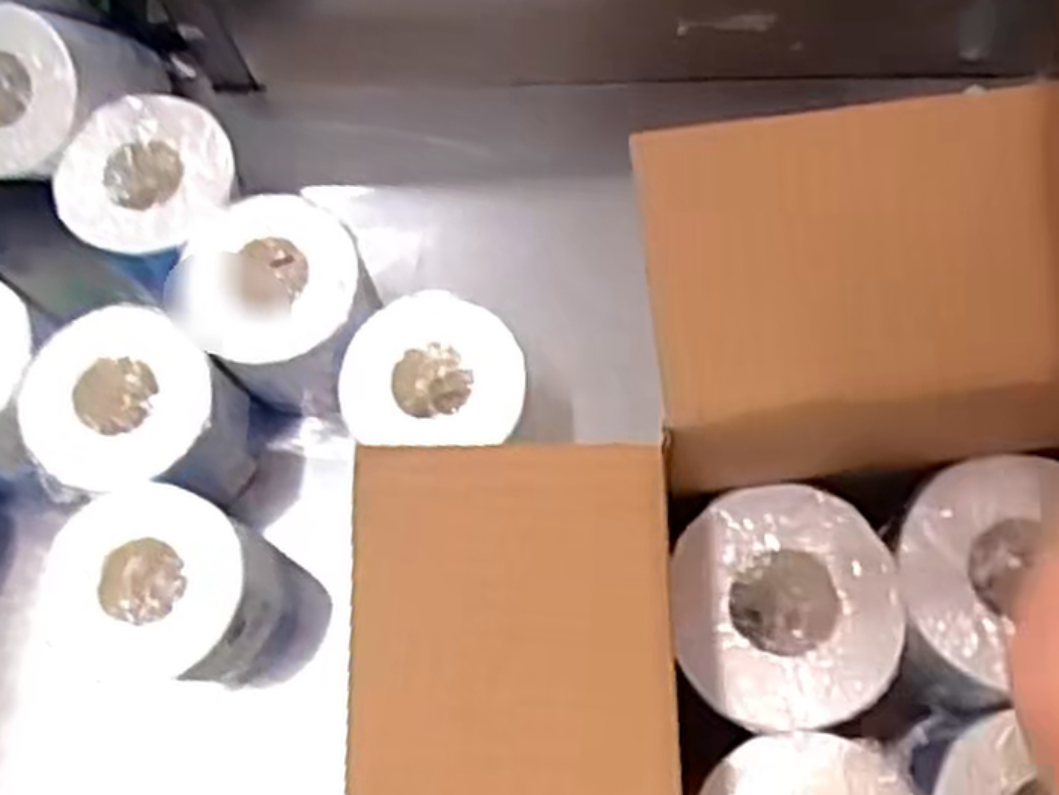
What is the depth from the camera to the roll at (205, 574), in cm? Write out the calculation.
Edge pixels: (44, 595), (330, 597)
True size across the view ≈ 15.9 cm
Apparent size = sqrt((330 - 44)^2 + (597 - 595)^2) = 286 px
Focal length ≈ 1190 px
Distance from the camera = focal length * true size / apparent size = 1190 * 15.9 / 286 = 66.2 cm
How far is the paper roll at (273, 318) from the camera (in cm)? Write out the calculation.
Edge pixels: (176, 263), (338, 412)
True size across the view ≈ 12.6 cm
Apparent size = sqrt((338 - 176)^2 + (412 - 263)^2) = 220 px
Distance from the camera = focal length * true size / apparent size = 1190 * 12.6 / 220 = 68.2 cm
